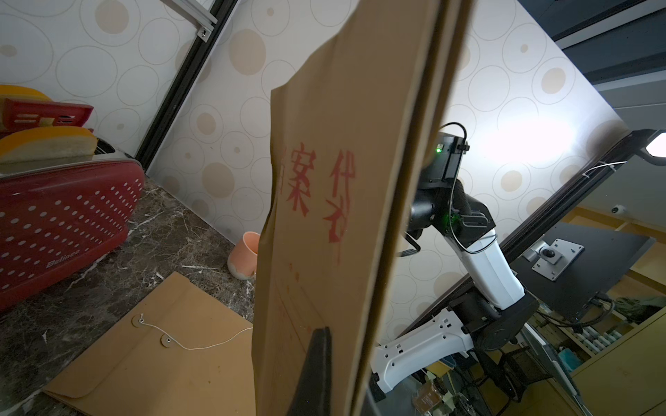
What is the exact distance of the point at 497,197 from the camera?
27.07 inches

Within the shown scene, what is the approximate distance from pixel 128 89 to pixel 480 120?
0.90 meters

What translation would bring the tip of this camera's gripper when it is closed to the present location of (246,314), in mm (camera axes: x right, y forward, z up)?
(-198, 454, -184)

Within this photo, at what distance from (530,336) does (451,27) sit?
88.9 centimetres

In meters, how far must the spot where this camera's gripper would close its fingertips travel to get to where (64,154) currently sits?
0.40

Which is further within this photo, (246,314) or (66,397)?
(246,314)

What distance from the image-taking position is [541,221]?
0.67m

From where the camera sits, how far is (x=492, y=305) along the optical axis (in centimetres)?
41.7

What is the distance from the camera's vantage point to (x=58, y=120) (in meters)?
0.29

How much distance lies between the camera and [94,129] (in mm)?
540

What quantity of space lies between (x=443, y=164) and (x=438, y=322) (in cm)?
33.8

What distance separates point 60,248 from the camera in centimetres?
32.3

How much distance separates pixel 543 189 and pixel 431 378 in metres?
0.68

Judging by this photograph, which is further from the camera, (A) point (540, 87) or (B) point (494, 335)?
(A) point (540, 87)

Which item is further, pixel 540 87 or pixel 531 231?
pixel 531 231

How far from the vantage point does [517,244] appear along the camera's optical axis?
0.69 metres

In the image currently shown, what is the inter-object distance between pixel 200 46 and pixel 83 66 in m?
0.27

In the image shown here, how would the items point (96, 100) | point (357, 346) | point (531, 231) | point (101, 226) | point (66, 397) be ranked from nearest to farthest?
point (357, 346) < point (66, 397) < point (101, 226) < point (96, 100) < point (531, 231)

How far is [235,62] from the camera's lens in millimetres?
647

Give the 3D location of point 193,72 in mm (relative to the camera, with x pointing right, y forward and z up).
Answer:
(-376, 642, 349)

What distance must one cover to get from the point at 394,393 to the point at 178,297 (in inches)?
25.56

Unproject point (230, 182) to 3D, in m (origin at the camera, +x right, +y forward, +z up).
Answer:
(-0.312, 0.732, 0.074)

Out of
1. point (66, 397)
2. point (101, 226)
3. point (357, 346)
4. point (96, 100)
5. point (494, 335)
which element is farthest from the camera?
point (96, 100)

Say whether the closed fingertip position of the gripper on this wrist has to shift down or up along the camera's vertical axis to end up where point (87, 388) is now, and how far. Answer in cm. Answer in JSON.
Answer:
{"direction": "down", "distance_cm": 16.8}

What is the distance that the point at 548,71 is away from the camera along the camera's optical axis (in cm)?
60.2

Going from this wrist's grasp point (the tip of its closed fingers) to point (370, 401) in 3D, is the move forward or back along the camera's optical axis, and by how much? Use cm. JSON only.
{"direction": "back", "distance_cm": 3.5}

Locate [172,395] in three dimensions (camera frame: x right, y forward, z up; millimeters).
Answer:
(-239, 352, -265)
